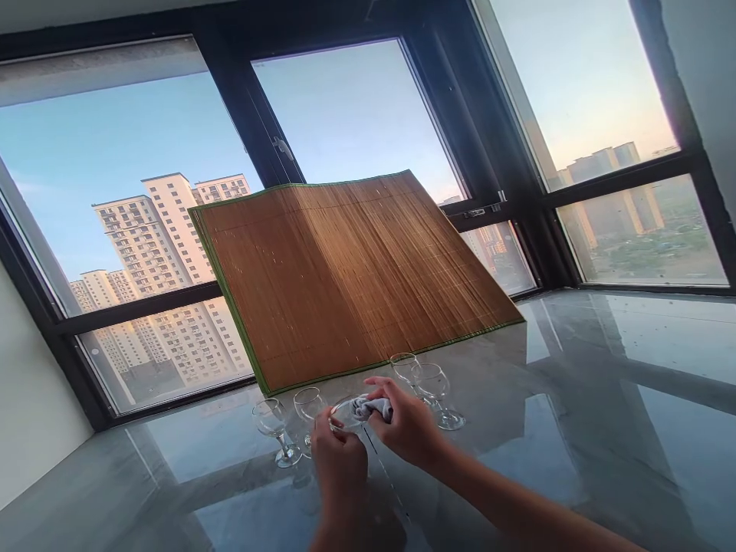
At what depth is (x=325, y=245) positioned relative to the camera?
757 mm

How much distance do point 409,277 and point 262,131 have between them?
2.656 ft

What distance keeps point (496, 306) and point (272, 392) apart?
79.3cm

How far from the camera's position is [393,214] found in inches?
35.70

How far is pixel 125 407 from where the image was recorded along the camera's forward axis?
0.70 m

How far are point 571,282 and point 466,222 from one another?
0.54 m

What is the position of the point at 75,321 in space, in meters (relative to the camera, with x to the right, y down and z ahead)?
(-0.990, 0.209, 0.617)

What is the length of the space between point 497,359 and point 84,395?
1.30 meters

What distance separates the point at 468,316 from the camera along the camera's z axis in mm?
853

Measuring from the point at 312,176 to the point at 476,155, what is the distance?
28.28 inches

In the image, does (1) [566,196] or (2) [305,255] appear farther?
(1) [566,196]

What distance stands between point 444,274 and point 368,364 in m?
0.46

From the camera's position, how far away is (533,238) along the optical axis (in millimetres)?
1113

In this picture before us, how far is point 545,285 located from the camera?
1189 mm

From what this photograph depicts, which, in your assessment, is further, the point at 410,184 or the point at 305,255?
the point at 410,184

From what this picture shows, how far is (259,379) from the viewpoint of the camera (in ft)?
2.18

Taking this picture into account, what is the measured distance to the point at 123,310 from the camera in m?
0.69

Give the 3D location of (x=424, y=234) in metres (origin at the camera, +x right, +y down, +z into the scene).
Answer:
(0.191, -0.196, 0.913)

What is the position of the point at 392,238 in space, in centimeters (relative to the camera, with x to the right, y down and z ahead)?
(7.9, -17.3, 87.1)

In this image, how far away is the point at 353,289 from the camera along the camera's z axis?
0.75 metres
